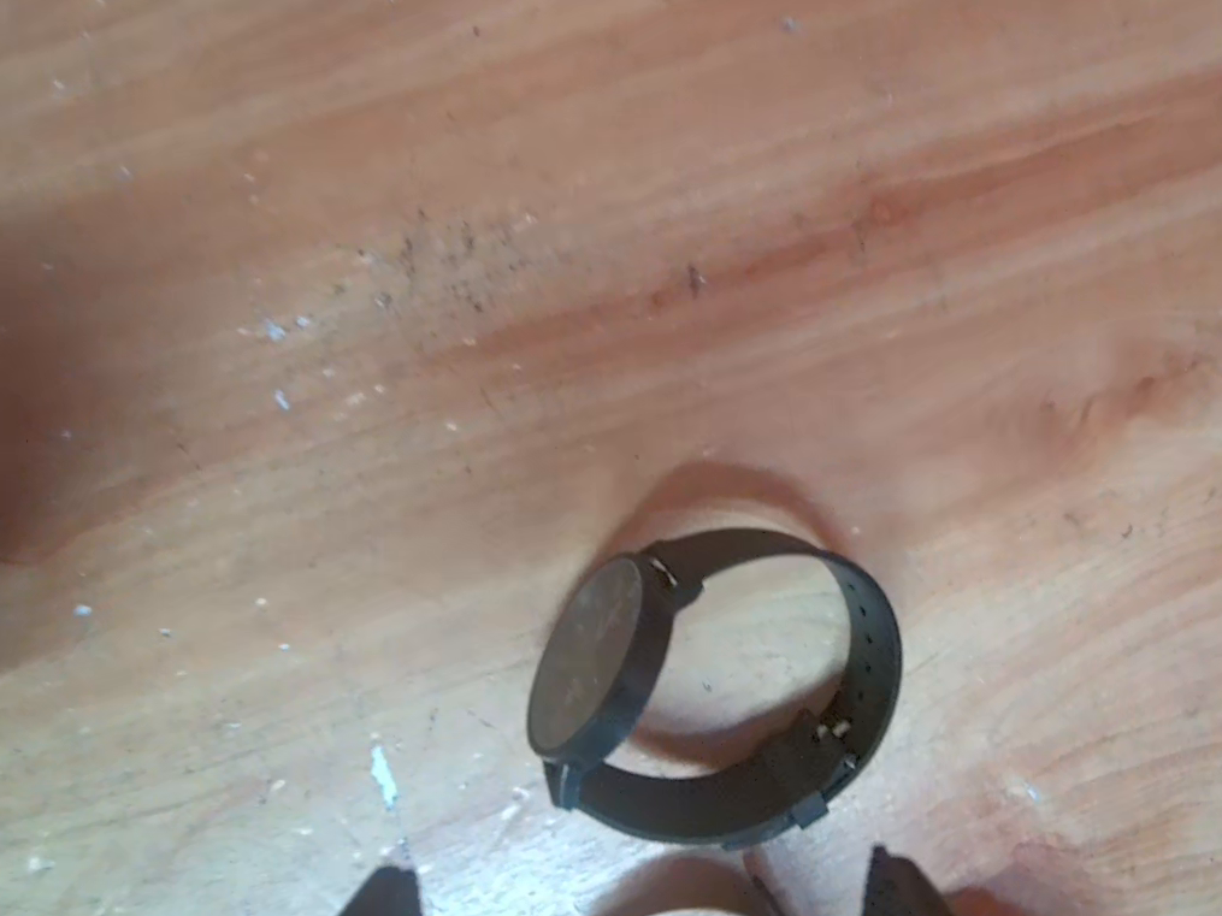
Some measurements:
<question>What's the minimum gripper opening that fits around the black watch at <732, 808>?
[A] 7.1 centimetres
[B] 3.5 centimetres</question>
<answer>A</answer>
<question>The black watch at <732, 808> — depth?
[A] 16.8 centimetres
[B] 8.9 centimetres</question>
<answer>A</answer>
